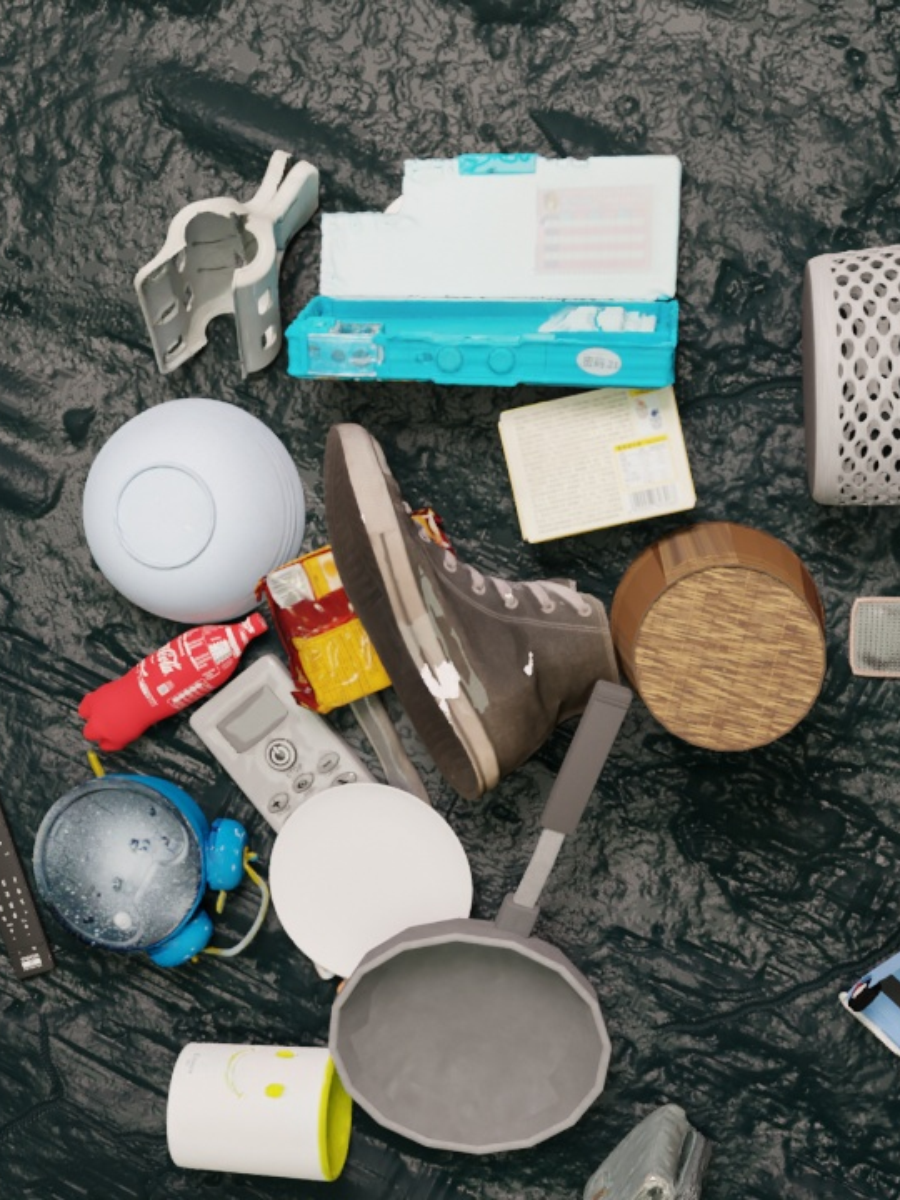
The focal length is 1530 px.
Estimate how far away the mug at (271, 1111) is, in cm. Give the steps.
Edges: (166, 1111), (352, 1111)
Real size ≈ 12.3 cm
Size in the image = 352 - 166 = 186 px
Depth = focal length · real size / size in the image = 1530 · 12.3 / 186 = 101.2 cm
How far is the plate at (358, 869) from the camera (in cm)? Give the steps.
Edges: (275, 914), (451, 826)
Real size ≈ 12.8 cm
Size in the image = √((451 - 275)² + (914 - 826)²) = 197 px
Depth = focal length · real size / size in the image = 1530 · 12.8 / 197 = 99.4 cm
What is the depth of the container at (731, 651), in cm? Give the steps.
Edges: (716, 521), (716, 751)
Real size ≈ 13.3 cm
Size in the image = 751 - 521 = 230 px
Depth = focal length · real size / size in the image = 1530 · 13.3 / 230 = 88.5 cm
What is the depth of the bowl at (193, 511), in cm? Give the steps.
Edges: (193, 398), (193, 624)
Real size ≈ 14.6 cm
Size in the image = 624 - 398 = 226 px
Depth = focal length · real size / size in the image = 1530 · 14.6 / 226 = 98.8 cm
